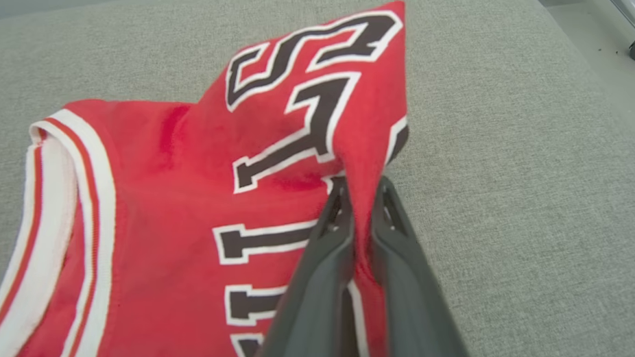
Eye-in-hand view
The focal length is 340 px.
Input: What's the camera's distance to point (566, 169)?
Output: 0.194 m
Input: Is point (422, 62) more than 0.2 m from where the picture was taken? Return a boolean.
Output: True
Input: Give the depth of point (12, 131) relative to the camera.
Output: 0.227 m
Input: Quick one: depth of point (484, 47)?
Output: 0.243 m
